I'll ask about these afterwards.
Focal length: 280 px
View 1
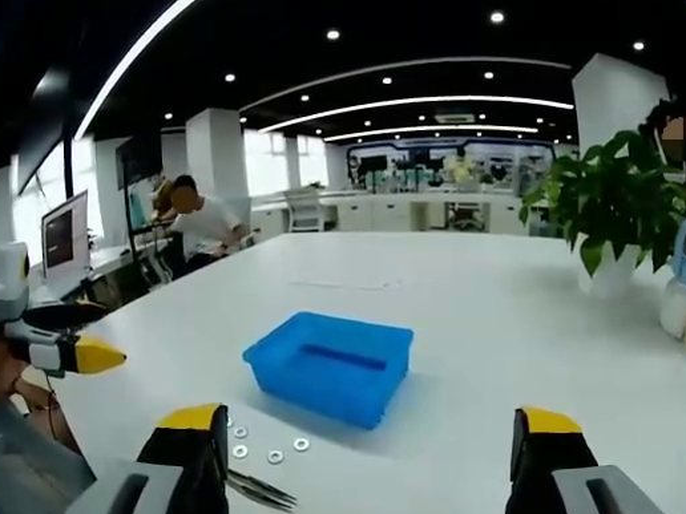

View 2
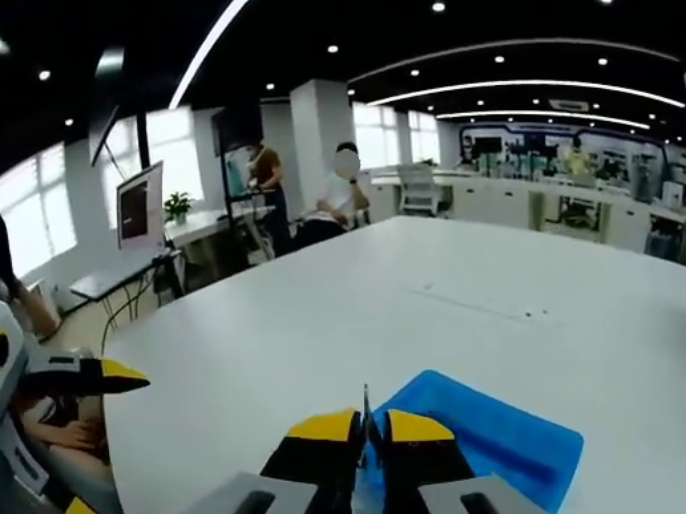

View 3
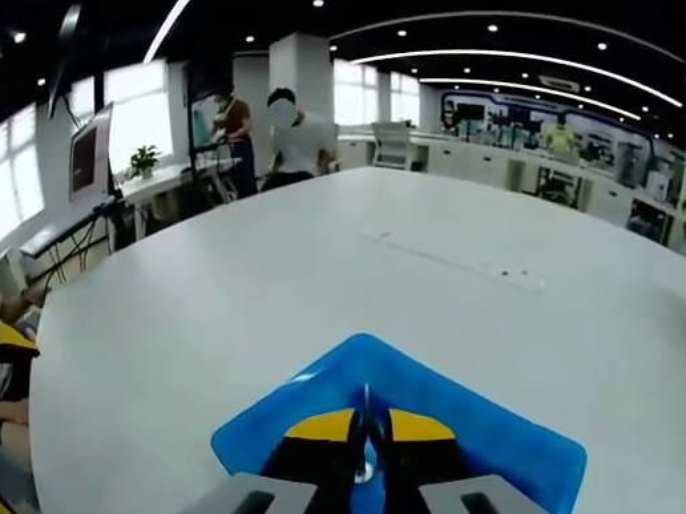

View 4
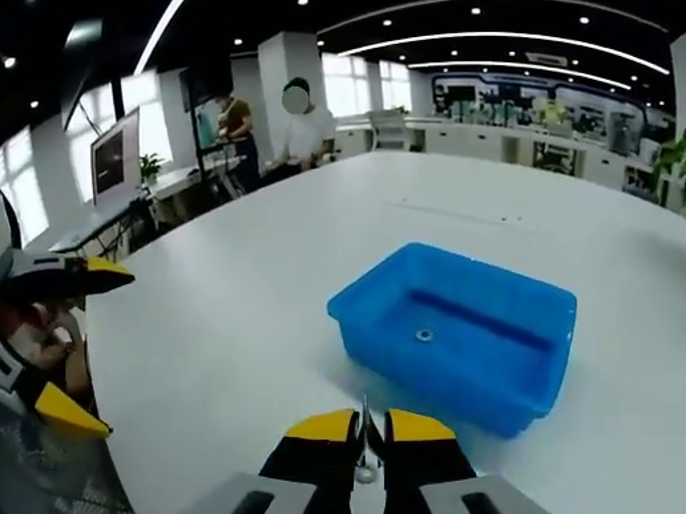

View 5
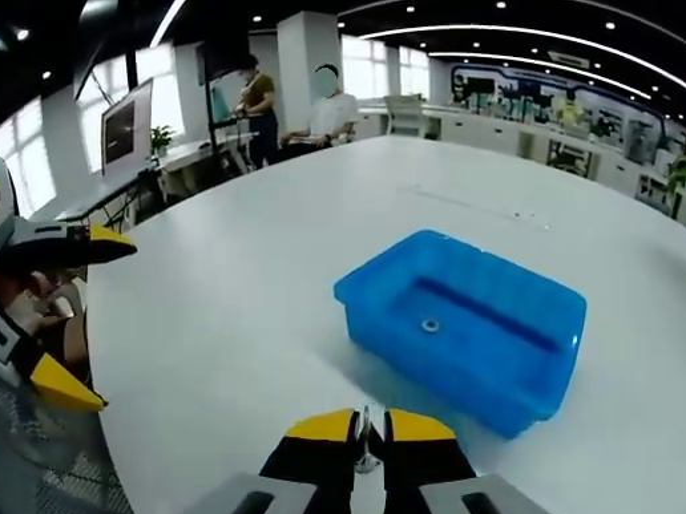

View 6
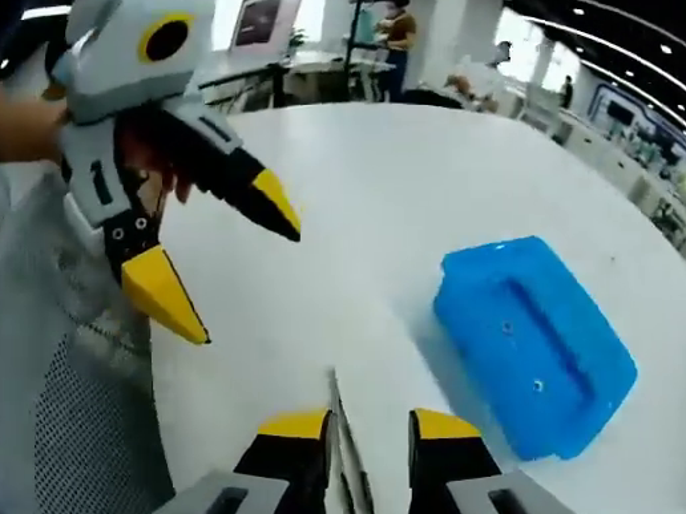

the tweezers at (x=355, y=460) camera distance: 0.139 metres
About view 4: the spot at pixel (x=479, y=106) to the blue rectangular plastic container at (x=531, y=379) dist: 5.277 metres
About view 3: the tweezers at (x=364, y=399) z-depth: 0.185 metres
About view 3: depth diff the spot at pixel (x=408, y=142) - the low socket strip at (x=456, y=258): 2.114 metres
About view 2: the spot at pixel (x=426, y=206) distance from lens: 2.754 metres
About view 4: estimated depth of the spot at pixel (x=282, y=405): 0.190 metres
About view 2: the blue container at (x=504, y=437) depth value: 0.181 metres
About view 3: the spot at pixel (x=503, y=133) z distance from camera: 3.925 metres
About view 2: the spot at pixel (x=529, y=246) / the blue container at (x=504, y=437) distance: 0.650 metres
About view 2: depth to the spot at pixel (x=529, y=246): 0.667 metres
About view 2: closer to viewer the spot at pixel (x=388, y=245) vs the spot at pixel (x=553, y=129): the spot at pixel (x=388, y=245)
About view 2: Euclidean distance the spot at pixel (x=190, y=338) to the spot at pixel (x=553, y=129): 5.803 metres
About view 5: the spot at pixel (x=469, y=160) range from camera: 0.710 metres
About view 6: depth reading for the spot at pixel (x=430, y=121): 0.595 metres
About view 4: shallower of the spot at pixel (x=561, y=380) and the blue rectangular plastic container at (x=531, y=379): the spot at pixel (x=561, y=380)
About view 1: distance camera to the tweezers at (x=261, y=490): 0.173 metres
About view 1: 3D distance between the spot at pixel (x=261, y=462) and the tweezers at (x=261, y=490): 0.033 metres
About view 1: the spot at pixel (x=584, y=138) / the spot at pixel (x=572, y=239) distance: 2.835 metres
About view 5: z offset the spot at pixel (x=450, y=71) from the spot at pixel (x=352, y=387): 4.520 metres
